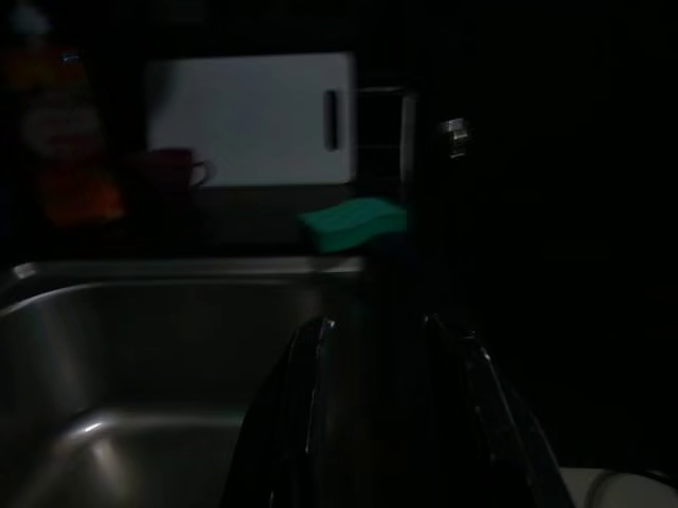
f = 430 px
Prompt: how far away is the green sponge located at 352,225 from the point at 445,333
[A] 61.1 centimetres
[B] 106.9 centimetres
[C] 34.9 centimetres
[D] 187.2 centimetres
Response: [C]

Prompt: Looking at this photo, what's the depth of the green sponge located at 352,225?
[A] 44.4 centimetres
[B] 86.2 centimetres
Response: [A]

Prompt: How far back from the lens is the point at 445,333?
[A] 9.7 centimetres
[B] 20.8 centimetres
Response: [A]

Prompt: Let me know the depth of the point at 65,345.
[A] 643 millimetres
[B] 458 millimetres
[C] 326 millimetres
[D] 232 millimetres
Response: [B]

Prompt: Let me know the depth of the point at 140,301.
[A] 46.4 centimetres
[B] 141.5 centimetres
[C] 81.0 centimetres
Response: [A]

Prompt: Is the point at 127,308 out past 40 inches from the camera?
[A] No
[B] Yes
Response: [A]

